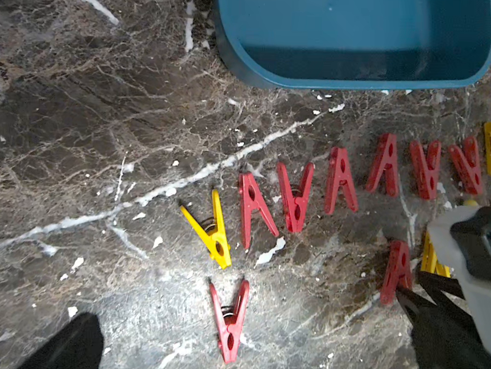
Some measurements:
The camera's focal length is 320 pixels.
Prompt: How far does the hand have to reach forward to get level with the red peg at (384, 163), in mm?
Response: roughly 196 millimeters

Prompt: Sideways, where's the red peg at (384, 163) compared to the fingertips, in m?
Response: right: 0.121 meters

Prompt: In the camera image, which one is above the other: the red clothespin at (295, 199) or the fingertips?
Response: the red clothespin at (295, 199)

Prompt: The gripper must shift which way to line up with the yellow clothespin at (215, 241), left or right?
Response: left

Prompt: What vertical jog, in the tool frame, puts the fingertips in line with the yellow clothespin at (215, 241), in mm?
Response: down: 86 millimeters

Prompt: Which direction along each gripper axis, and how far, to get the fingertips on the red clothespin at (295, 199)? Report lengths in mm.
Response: right: 35 millimeters, down: 73 millimeters, forward: 157 millimeters

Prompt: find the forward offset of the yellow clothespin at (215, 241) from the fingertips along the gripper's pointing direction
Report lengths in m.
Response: roughly 0.125 meters

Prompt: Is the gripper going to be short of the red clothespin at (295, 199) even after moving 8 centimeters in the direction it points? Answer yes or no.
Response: yes

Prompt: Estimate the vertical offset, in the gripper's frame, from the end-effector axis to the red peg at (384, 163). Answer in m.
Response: down: 0.064 meters

